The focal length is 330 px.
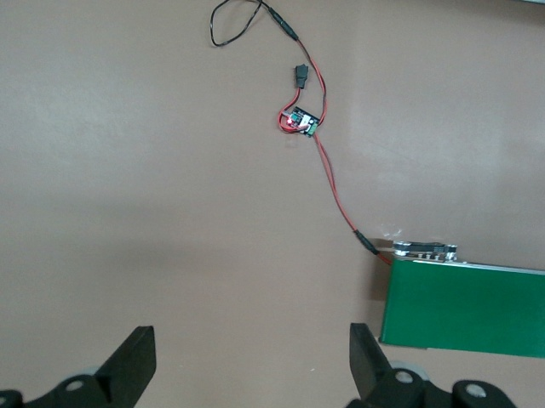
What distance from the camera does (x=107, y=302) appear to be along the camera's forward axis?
0.60m

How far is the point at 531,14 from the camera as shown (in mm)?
566

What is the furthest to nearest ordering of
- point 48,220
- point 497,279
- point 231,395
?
point 231,395, point 48,220, point 497,279

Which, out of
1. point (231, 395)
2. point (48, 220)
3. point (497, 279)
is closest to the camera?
point (497, 279)

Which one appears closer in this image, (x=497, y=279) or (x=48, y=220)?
(x=497, y=279)

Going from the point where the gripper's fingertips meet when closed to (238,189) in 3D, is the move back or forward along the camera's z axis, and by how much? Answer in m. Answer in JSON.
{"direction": "forward", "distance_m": 0.425}

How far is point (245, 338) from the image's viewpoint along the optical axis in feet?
2.04

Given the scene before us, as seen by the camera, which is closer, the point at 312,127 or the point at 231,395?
the point at 312,127

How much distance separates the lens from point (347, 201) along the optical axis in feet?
1.96

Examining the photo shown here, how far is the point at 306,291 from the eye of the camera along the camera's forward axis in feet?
2.02

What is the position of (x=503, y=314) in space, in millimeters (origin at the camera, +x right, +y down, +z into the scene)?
(387, 181, 554)

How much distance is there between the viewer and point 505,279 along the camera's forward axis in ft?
1.80

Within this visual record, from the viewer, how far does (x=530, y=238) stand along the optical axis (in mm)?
615

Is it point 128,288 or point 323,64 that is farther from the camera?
point 128,288

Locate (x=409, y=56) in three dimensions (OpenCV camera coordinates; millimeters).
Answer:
(232, -263, 568)

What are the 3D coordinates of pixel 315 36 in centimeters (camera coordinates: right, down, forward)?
(6.9, -29.3, 56.0)

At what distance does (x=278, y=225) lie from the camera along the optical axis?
59.9cm

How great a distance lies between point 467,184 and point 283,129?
1.146ft

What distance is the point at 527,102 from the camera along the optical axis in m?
0.58

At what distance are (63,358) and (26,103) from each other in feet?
1.53

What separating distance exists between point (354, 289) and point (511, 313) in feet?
0.85

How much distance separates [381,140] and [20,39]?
24.95 inches

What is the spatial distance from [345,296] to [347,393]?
0.20 m

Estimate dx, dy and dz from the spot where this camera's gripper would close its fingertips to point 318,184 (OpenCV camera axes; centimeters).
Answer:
(8.8, -10.5, 42.8)

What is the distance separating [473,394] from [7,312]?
759mm

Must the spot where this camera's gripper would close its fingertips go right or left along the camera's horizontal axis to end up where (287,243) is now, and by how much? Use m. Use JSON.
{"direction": "right", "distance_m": 0.032}

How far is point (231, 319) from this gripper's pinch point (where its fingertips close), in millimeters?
481
